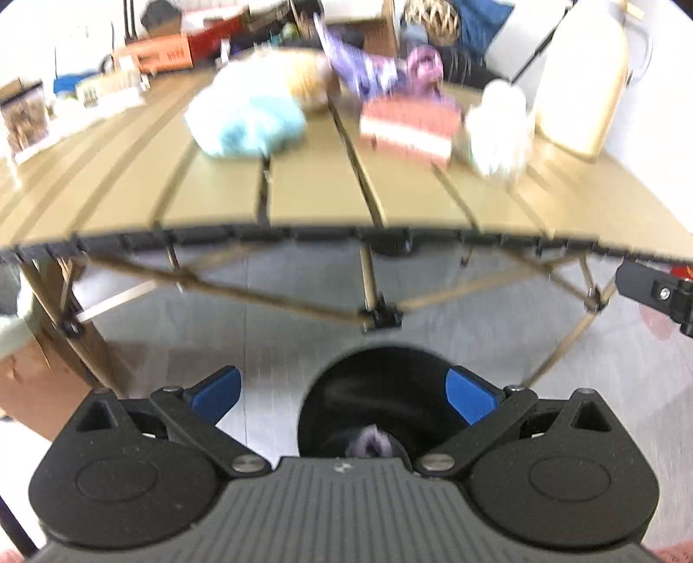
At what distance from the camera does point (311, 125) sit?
26.2cm

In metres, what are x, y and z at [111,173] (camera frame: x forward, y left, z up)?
(0.190, 0.179, 0.090)

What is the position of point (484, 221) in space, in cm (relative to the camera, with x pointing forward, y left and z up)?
(18.2, -8.5, 4.1)

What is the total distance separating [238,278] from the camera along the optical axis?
80.1 cm

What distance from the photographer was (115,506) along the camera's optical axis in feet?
0.122

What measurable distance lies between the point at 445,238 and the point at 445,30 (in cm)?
104.8

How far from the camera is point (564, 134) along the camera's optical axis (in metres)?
0.373

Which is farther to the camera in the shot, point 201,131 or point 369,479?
point 201,131

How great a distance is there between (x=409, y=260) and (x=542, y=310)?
0.439m

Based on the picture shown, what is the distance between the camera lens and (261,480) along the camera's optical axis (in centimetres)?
5.3

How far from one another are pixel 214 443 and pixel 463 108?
0.510 m

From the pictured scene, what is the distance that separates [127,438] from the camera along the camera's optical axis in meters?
0.057

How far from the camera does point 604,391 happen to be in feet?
2.146

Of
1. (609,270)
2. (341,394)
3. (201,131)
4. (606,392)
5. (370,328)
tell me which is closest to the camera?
(201,131)

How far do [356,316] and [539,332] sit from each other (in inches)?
27.08

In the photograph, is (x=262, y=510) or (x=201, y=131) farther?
(x=201, y=131)

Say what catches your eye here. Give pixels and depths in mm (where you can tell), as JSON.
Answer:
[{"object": "black round bin", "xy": [381, 389], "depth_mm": 449}, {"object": "pale purple fluffy ring", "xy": [370, 441]}, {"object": "cardboard box", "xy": [30, 385]}, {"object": "slatted table", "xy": [312, 199], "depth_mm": 176}]

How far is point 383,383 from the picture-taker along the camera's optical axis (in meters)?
0.436
